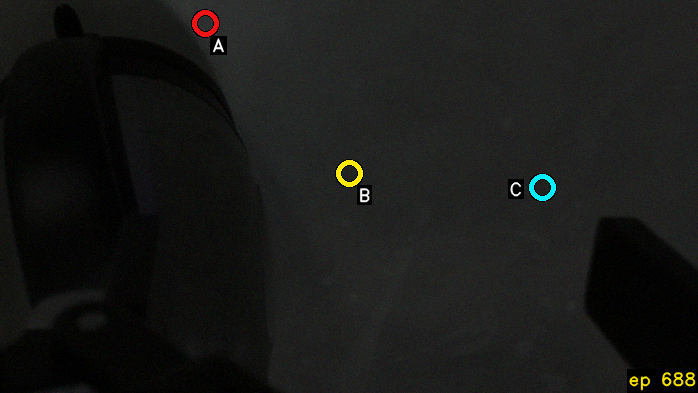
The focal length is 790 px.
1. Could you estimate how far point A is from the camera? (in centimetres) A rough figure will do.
44 centimeters.
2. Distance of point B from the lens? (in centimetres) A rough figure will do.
53 centimeters.
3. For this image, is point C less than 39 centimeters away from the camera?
No.
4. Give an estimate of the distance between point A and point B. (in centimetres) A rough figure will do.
15 centimeters.
